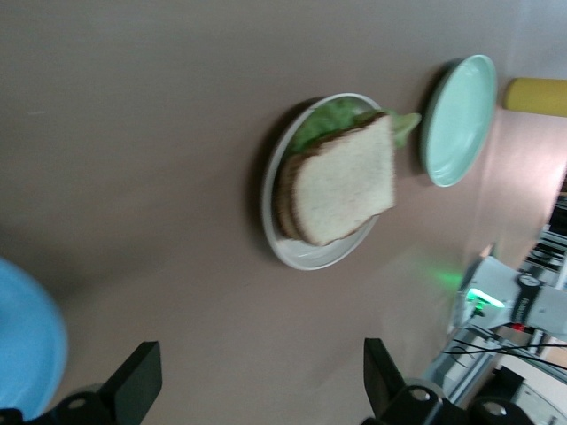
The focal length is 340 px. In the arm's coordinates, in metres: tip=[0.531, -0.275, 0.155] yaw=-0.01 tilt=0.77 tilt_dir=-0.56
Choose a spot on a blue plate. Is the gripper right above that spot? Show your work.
Blue plate: pixel (32, 328)
Where the gripper would land: (145, 226)
Offset right in the image: about -0.091 m
Offset up in the image: about -0.040 m
Image right, in the arm's axes = (cos(yaw), sin(yaw)) = (cos(-0.01), sin(-0.01)) = (1.000, -0.010)
Image up, in the arm's axes = (-sin(yaw), cos(yaw)) = (0.010, 1.000)
Move = offset right * image right + offset up * image up = -0.091 * (1.000, -0.010) + (-0.040) * (0.010, 1.000) = (-0.091, -0.039) m
Goal = tip + move = (0.531, -0.275) + (-0.091, -0.039) = (0.440, -0.314) m
Distance to move = sqrt((-0.091)^2 + (-0.039)^2) = 0.099 m
Lined up (within 0.02 m)? 0.099 >= 0.02, so no
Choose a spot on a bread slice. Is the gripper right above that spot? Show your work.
Bread slice: pixel (335, 185)
Where the gripper would land: (145, 226)
Offset right in the image: about 0.168 m
Offset up in the image: about 0.007 m
Image right, in the arm's axes = (cos(yaw), sin(yaw)) = (cos(-0.01), sin(-0.01)) = (1.000, -0.010)
Image up, in the arm's axes = (-sin(yaw), cos(yaw)) = (0.010, 1.000)
Move = offset right * image right + offset up * image up = 0.168 * (1.000, -0.010) + 0.007 * (0.010, 1.000) = (0.168, 0.005) m
Goal = tip + move = (0.531, -0.275) + (0.168, 0.005) = (0.699, -0.270) m
Distance to move = sqrt(0.168^2 + 0.005^2) = 0.168 m
Lined up (within 0.02 m)? 0.168 >= 0.02, so no
